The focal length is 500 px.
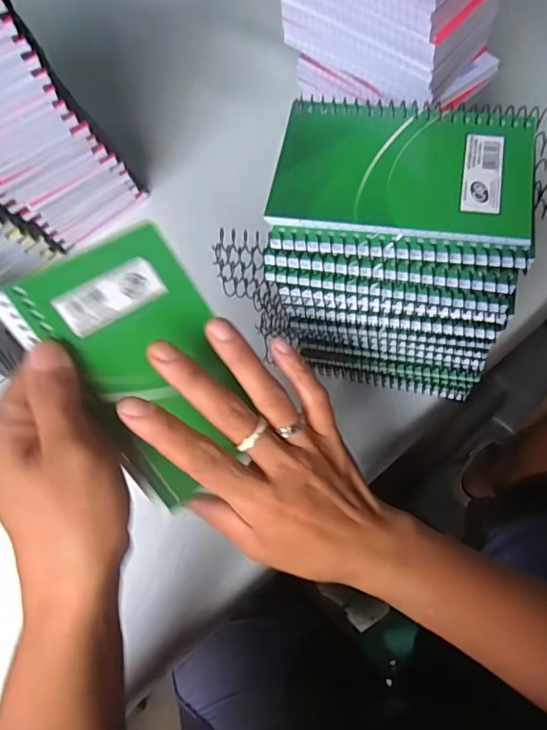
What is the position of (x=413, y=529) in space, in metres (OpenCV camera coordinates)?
(0.079, 0.093, 0.266)

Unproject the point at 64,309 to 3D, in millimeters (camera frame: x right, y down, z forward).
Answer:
(-98, -24, 257)

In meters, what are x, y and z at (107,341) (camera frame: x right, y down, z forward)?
(-0.080, -0.010, 0.259)

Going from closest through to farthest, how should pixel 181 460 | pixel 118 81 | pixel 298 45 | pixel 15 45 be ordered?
1. pixel 181 460
2. pixel 15 45
3. pixel 298 45
4. pixel 118 81

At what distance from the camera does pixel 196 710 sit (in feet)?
1.463

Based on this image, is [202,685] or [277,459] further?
[202,685]

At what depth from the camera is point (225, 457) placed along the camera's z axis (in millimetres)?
232

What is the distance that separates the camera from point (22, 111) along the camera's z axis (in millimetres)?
392

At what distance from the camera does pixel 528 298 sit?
1.778 ft

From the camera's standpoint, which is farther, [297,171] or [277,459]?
[297,171]

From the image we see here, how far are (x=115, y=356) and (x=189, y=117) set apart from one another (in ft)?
1.248

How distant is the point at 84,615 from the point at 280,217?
8.19 inches

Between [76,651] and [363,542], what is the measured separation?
14.3 cm

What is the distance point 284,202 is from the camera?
0.867ft

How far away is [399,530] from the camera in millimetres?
261

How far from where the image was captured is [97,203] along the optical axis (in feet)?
1.580

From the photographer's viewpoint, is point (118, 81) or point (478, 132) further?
point (118, 81)

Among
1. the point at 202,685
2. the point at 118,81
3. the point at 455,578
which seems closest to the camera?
the point at 455,578

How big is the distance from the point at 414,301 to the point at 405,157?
72 millimetres

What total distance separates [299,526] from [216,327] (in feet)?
0.344

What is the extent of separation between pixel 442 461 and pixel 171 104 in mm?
781

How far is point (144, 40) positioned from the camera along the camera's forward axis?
24.62 inches

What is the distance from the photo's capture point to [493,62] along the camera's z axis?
0.381m
